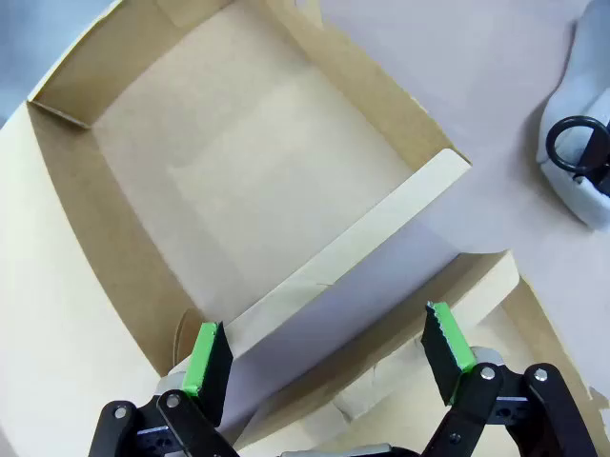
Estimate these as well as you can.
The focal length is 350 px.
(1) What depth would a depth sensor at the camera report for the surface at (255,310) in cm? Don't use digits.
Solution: fifteen centimetres
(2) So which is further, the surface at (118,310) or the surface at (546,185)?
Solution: the surface at (546,185)
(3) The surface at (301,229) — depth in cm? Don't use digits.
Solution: twenty-four centimetres
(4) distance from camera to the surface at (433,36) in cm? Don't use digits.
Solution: twenty-four centimetres
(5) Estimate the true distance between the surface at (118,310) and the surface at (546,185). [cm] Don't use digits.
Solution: thirty-one centimetres
